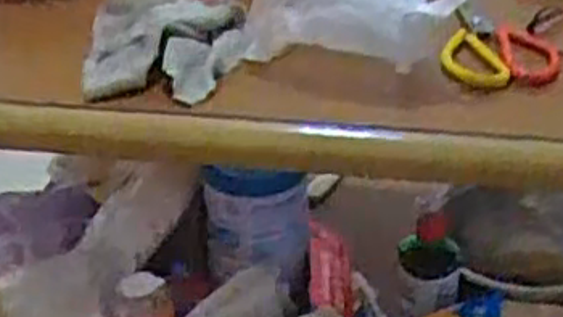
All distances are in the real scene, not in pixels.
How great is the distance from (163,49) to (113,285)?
0.29 m

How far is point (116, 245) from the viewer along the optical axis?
3.509 feet

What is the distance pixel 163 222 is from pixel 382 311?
0.27 metres

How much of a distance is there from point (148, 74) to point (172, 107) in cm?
4.2

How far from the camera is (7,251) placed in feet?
3.57

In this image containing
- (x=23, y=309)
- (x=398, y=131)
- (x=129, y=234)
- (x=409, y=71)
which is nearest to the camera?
(x=398, y=131)

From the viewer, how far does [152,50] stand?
81.6 cm

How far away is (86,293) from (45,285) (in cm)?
4.2

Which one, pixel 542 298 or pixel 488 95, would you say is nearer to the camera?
pixel 488 95

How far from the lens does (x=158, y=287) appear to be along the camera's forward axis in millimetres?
1028

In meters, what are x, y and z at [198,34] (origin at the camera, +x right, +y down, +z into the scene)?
(-0.073, -0.109, 0.854)

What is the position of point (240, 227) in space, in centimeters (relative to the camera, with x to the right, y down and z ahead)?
(-4.6, 7.8, 110.0)

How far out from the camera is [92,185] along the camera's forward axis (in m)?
1.18

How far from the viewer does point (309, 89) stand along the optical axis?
822 mm

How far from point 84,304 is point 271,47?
361 mm

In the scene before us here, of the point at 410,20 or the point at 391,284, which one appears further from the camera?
the point at 391,284

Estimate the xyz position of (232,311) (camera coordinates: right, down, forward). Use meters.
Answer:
(-0.052, 0.163, 1.034)

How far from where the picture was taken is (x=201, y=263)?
3.674 ft

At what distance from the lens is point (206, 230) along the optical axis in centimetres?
108.9

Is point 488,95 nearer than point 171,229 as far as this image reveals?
Yes

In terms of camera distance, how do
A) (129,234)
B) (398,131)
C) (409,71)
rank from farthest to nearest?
(129,234) → (409,71) → (398,131)

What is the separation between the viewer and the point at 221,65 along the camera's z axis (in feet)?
2.71

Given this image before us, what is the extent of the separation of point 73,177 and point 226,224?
222 millimetres
